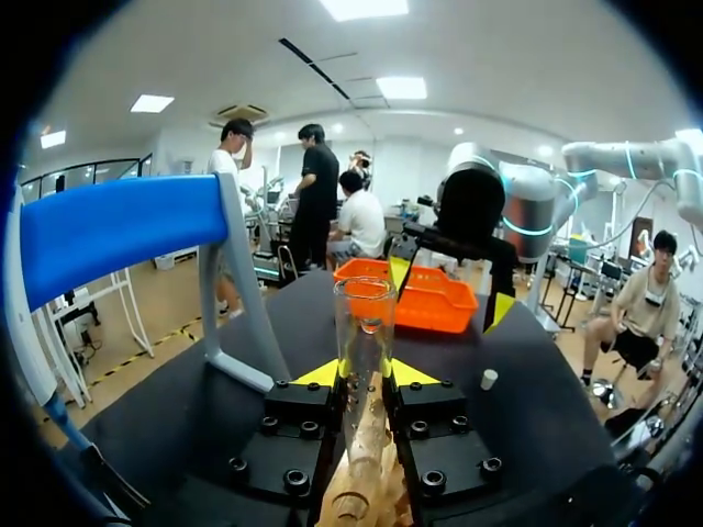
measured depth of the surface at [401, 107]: 3.0 m
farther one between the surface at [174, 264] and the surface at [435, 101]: the surface at [174, 264]
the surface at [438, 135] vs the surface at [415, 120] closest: the surface at [415, 120]
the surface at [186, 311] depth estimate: 1.8 m
